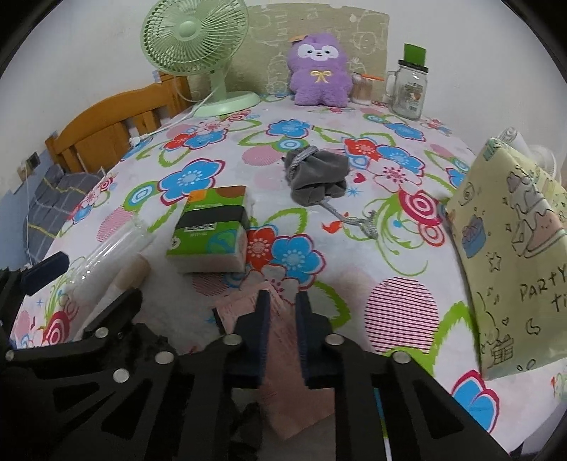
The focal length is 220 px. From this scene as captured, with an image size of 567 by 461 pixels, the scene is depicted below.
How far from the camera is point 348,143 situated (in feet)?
0.889

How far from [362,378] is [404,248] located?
0.129 meters

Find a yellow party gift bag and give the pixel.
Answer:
(514,241)

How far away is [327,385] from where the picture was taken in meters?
0.067

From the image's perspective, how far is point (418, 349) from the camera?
0.106m

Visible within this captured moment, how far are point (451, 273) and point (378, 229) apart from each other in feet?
0.248

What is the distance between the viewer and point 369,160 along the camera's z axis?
0.242 meters

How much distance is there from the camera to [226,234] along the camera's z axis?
14.1 cm

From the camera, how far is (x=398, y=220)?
176 millimetres

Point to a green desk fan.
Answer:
(198, 46)

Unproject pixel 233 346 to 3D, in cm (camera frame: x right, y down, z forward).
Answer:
(-1.8, 3.8, 7.3)

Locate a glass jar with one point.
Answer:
(409, 89)

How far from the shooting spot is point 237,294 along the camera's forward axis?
0.137 metres

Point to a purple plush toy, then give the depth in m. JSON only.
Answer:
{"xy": [319, 71], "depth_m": 0.350}

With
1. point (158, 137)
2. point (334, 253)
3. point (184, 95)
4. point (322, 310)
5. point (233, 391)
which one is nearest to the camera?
point (233, 391)

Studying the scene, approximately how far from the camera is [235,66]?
1.457 feet

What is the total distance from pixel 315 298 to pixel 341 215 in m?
0.078

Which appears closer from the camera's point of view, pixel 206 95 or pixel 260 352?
pixel 260 352

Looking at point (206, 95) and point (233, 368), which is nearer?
point (233, 368)

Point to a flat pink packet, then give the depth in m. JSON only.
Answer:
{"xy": [284, 401], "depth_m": 0.092}

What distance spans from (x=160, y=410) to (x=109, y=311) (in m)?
0.072

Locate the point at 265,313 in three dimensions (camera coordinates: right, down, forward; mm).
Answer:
(-7, 32, 98)

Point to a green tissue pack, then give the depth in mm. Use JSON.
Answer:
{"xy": [213, 227], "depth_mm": 145}
